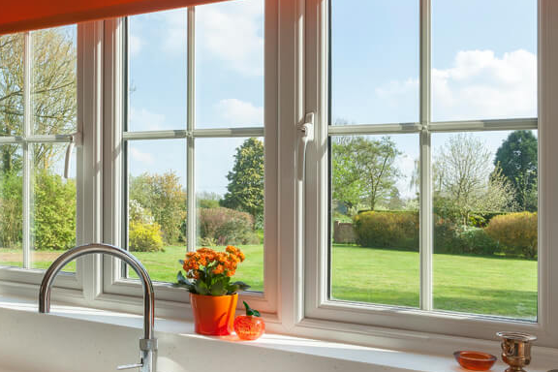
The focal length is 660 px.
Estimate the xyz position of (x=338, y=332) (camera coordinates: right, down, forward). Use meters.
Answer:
(0.14, 0.36, 1.68)

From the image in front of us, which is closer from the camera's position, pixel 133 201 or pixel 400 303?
pixel 400 303

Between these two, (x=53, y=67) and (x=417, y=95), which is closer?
(x=417, y=95)

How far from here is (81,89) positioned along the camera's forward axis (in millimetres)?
2075

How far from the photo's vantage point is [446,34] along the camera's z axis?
5.23ft

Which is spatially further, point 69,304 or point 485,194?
point 69,304

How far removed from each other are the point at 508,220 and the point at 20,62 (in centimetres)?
165

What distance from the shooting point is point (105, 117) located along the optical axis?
206cm

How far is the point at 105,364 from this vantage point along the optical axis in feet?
5.94

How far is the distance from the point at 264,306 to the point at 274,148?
0.43 metres

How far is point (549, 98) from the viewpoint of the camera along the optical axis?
148 cm

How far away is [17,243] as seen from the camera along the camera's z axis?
2250mm

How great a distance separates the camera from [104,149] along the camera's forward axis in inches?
81.3

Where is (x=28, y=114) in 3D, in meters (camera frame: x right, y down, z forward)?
(-0.86, -0.24, 2.21)

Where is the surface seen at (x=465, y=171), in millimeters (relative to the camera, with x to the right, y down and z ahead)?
(430, -34, 1584)

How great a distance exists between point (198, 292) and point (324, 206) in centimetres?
39

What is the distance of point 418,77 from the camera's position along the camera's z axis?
163cm

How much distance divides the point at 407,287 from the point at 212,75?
794 mm

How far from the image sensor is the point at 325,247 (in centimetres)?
174

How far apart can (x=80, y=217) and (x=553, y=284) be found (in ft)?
4.48

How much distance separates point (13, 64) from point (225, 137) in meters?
0.91
